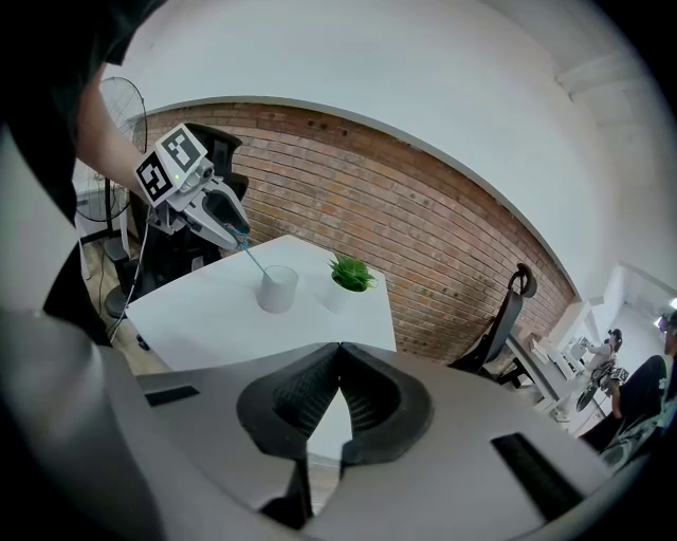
<question>Estimate how far from the lens the surface at (282, 305) is. Use cm.</question>
<answer>37.2</answer>
<question>So how far away from us is the cup @ (276, 290) in this picture, in cm?</question>
<answer>34.4</answer>
<question>Let me know the depth of the surface at (315, 248). Use cm.</question>
<answer>87.2</answer>
<question>Along the viewing direction, how far away is the surface at (275, 127), in cm?</question>
<answer>69.6</answer>
<question>Which object, the surface at (295, 278) or the surface at (363, 215), has more distance to the camera?</question>
<answer>surface at (363, 215)</answer>
